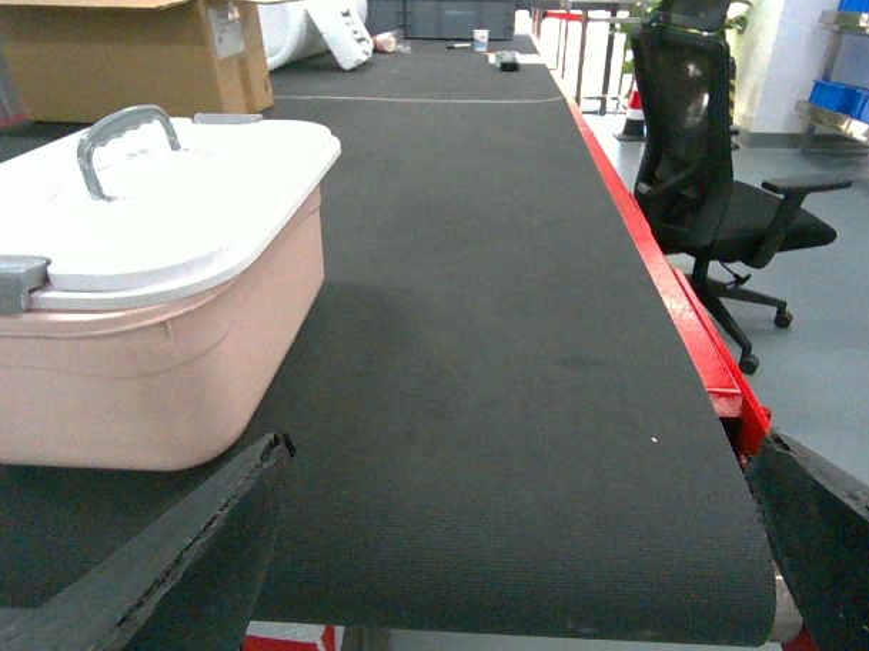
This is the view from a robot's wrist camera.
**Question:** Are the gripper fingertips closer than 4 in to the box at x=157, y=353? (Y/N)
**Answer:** N

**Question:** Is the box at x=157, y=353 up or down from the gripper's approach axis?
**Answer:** down

